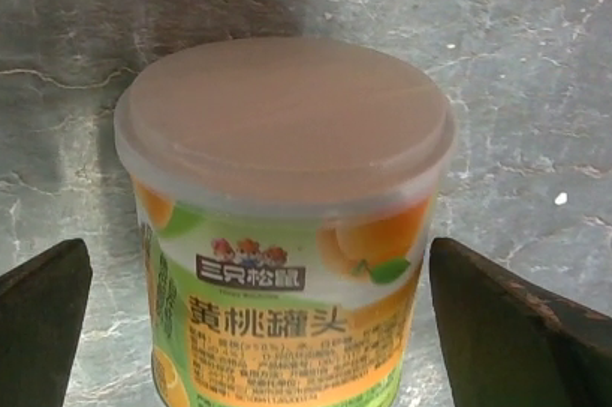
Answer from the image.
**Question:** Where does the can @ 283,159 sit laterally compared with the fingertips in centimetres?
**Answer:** 0.6cm right

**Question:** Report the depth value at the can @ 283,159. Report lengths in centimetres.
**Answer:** 10.6cm

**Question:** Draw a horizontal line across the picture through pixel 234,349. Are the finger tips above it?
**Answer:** yes

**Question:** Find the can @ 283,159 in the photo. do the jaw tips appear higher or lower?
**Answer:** lower

